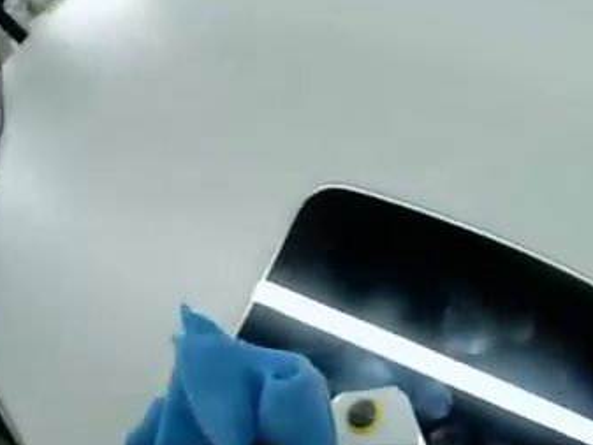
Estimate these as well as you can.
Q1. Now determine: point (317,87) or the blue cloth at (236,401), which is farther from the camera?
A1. point (317,87)

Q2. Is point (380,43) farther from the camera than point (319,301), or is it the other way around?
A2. point (380,43)

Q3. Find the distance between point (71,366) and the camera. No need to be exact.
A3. 150 millimetres

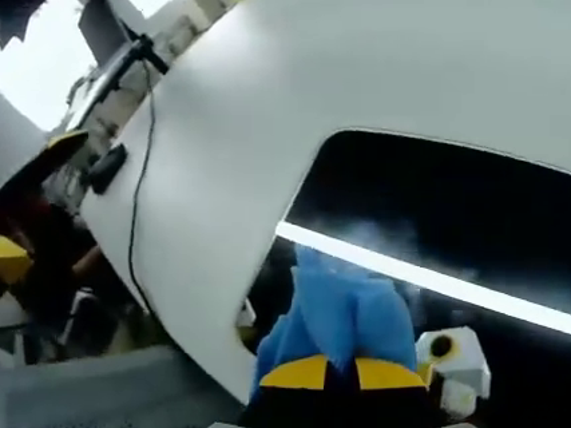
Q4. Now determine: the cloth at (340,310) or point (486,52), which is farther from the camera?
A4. point (486,52)

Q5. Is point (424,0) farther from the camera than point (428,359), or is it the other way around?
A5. point (424,0)

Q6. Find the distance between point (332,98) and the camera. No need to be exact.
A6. 220 millimetres

